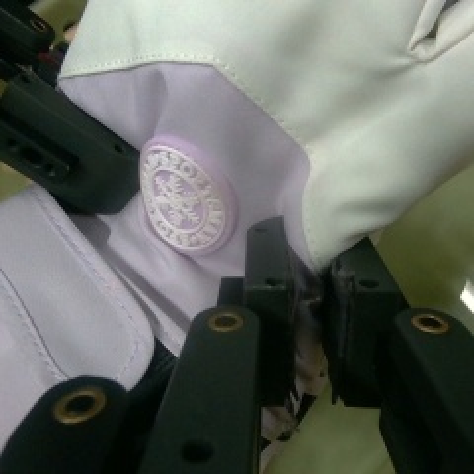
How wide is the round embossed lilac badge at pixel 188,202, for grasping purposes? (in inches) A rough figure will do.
The estimated width of the round embossed lilac badge at pixel 188,202 is 1 in.
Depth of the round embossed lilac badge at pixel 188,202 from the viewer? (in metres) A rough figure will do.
The distance from the camera to the round embossed lilac badge at pixel 188,202 is 0.09 m.
